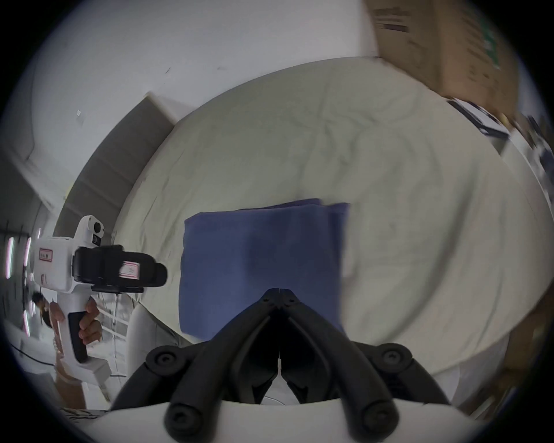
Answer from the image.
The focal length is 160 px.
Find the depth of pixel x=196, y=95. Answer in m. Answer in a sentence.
The estimated depth of pixel x=196, y=95 from the camera is 0.841 m.
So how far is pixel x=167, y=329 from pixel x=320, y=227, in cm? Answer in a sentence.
A straight line from pixel x=167, y=329 to pixel x=320, y=227 would be 38.4 cm long.
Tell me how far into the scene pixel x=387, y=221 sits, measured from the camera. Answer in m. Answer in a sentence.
In camera coordinates, pixel x=387, y=221 has a depth of 0.173 m.
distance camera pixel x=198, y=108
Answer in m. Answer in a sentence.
The distance between the lens and pixel x=198, y=108 is 0.863 m.
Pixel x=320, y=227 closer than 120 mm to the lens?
no
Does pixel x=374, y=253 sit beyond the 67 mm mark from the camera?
yes
